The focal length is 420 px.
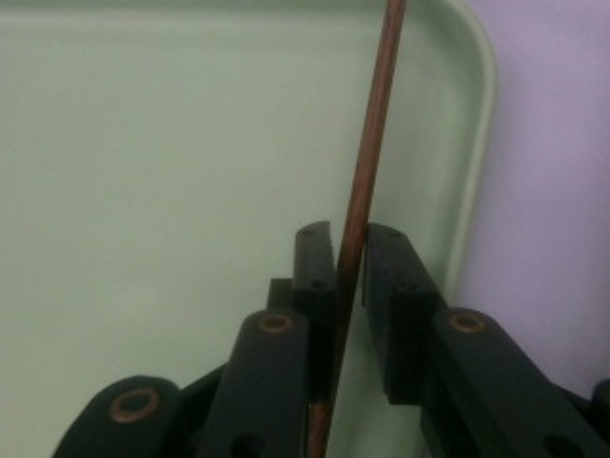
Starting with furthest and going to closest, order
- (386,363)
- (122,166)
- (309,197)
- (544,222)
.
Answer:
(122,166)
(309,197)
(544,222)
(386,363)

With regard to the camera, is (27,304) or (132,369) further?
(27,304)

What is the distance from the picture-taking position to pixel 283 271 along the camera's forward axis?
13.0cm

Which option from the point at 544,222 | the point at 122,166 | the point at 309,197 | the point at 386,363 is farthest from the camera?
the point at 122,166

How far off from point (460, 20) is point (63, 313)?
170 millimetres

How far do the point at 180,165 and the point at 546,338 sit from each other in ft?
0.412

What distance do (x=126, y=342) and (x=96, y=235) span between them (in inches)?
1.67

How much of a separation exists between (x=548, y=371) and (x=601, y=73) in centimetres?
7.8

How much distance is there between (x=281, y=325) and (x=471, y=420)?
31mm

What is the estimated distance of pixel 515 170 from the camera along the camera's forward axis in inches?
4.39

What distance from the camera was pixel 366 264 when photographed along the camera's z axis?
0.304ft

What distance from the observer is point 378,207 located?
0.117m

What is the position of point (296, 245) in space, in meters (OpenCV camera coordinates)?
(-0.002, 0.003, 0.089)

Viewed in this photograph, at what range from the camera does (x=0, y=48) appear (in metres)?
0.188

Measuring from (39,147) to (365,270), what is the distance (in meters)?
0.155

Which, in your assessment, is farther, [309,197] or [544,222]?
[309,197]

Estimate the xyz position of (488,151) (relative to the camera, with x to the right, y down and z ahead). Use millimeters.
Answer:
(51, -21, 114)

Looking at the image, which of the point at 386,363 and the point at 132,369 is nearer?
the point at 386,363

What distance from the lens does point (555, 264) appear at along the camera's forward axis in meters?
0.106

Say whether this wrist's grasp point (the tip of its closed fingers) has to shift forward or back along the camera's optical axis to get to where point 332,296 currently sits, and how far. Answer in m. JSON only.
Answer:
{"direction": "back", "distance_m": 0.039}

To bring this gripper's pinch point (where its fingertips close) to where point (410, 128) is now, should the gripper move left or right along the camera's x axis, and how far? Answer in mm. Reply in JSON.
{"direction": "right", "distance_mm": 20}

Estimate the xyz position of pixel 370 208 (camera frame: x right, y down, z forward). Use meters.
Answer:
(0.018, -0.006, 0.116)

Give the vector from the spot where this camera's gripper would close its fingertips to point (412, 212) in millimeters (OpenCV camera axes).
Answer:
(20, -11, 5)

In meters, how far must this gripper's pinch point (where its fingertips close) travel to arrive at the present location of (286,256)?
0.024

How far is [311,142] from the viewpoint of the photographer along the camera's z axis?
0.130m

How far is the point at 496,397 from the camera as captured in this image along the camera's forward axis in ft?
0.169

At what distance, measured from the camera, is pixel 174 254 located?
0.478 feet
